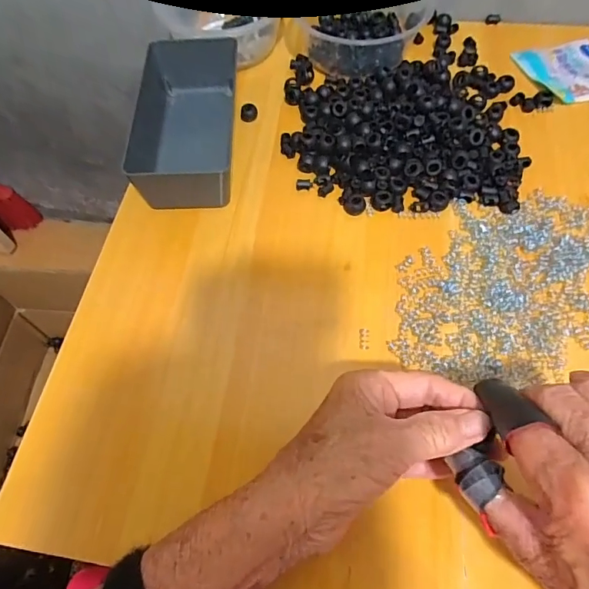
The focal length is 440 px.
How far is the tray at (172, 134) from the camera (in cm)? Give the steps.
Edge pixels: (184, 39), (174, 208)
Actual span ≈ 16.2 cm
Span in the image = √((184 − 174)² + (208 − 39)²) = 169 px
Depth = focal length × actual span ÷ span in the image = 440 × 16.2 ÷ 169 = 42.2 cm
